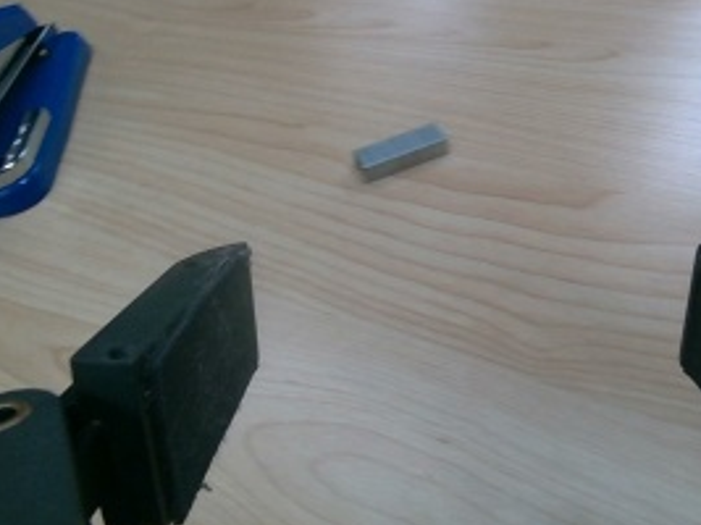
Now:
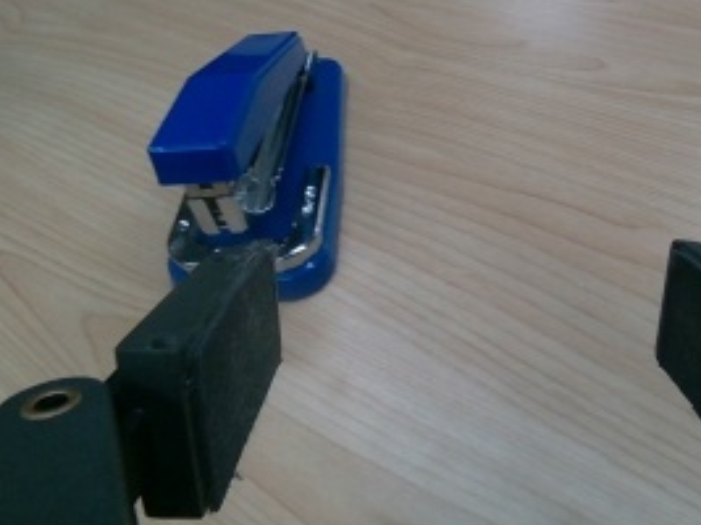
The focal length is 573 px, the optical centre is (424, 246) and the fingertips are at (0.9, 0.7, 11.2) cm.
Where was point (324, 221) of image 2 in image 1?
[37, 151]
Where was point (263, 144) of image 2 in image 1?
out of view
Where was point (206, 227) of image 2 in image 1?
out of view
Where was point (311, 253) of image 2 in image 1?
[20, 174]
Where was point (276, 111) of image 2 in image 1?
out of view
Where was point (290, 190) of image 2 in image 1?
[3, 128]
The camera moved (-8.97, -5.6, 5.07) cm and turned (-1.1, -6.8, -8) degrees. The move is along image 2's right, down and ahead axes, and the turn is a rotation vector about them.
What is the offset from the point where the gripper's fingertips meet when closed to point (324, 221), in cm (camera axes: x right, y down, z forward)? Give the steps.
In image 1: (37, 151)
Lens distortion: small
With the camera's turn undone = (37, 151) rotated by (1.1, 6.8, 8) degrees = (144, 101)
Shift in x = 144 - 324 = -180 px
Pixels from centre = 144 - 424 = -280 px
Depth = (focal length * move right - pixels from centre * move ahead) / shift = (573 * (-8.97) - (-280) * 5.07) / (-180) = (-5139.81 - (-1419.6)) / (-180) = -3720.21 / (-180) = 20.7 cm
Right of the camera = (x - centre x) * depth / focal length = (324 - 424) * 20.7 / 573 = -3.6 cm
Down from the camera = (y - centre y) * depth / focal length = (221 - 246) * 20.7 / 573 = -0.9 cm
From the fingertips = (right, down, depth) - fingertips = (-3.6, -0.9, 20.7) - (0.9, 0.7, 11.2) = (-4.5, -1.6, 9.5) cm
Between the fingers? no
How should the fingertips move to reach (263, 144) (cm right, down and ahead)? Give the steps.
In image 1: out of view, so can't triangulate
Depth by eye: about 19.1 cm
Right of the camera = (x - centre x) * depth / focal length = (263 - 424) * 19.1 / 573 = -5.4 cm
Down from the camera = (y - centre y) * depth / focal length = (144 - 246) * 19.1 / 573 = -3.4 cm
From the fingertips = (right, down, depth) - fingertips = (-5.4, -3.4, 19.1) - (0.9, 0.7, 11.2) = (-6.3, -4.1, 7.9) cm
Between the fingers? no
